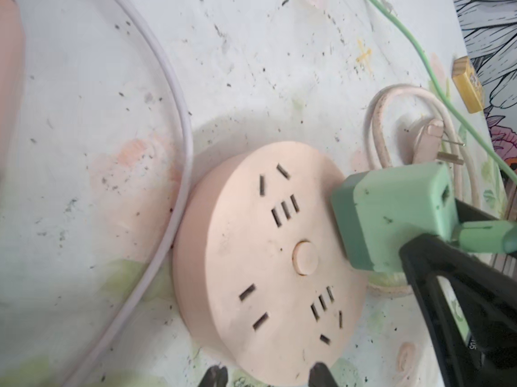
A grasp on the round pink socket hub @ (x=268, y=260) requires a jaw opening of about 3.2 inches.
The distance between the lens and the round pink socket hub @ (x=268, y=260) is 4.8 inches.
